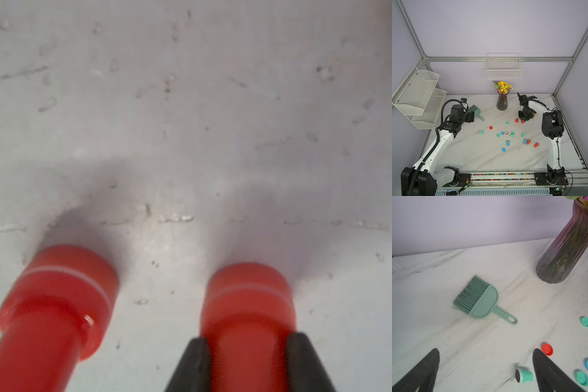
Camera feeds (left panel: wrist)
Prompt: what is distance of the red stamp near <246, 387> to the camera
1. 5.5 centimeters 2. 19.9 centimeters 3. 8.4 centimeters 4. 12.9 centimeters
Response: 3

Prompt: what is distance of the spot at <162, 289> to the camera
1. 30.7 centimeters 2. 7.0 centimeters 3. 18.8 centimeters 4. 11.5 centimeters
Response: 4

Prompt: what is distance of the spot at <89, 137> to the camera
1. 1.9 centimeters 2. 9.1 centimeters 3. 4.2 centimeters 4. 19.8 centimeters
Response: 2

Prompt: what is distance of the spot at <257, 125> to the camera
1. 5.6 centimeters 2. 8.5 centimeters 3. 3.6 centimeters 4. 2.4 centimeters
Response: 2

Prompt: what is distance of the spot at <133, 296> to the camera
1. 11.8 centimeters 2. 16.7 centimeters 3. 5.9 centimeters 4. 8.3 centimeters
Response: 1

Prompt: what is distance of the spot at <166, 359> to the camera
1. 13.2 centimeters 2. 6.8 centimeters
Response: 1

